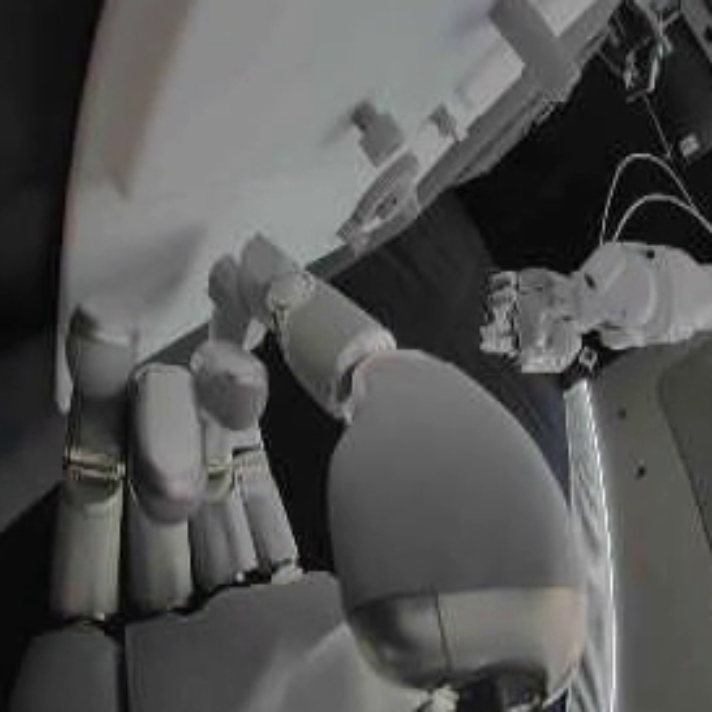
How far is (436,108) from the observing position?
192mm

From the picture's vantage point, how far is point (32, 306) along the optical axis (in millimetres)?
73

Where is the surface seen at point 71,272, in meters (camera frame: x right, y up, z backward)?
(-0.072, 0.019, -0.071)

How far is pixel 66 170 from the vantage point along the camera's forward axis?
56 millimetres

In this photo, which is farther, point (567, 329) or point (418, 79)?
point (567, 329)

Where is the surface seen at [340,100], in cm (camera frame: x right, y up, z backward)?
(-0.3, 6.0, -9.5)

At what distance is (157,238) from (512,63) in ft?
0.863

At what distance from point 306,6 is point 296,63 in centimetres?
1.3

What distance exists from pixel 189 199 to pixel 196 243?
25mm

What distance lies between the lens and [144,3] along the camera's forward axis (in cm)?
3.6

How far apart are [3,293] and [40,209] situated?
2.3 centimetres

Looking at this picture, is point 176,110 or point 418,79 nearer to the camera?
point 176,110

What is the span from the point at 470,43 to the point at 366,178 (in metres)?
0.088

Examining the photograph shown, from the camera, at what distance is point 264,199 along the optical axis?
12.8 centimetres

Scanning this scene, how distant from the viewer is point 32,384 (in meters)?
0.096

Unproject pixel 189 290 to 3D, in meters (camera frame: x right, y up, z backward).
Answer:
(-0.070, 0.023, -0.137)

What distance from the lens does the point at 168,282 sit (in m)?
0.118

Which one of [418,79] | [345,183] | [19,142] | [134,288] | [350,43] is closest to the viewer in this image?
[19,142]

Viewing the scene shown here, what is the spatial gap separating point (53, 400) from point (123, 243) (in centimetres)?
8.9

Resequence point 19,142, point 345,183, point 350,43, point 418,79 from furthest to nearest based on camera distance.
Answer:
point 345,183
point 418,79
point 350,43
point 19,142

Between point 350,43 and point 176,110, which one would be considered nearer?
point 176,110

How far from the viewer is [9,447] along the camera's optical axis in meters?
0.107

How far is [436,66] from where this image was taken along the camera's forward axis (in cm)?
12.9
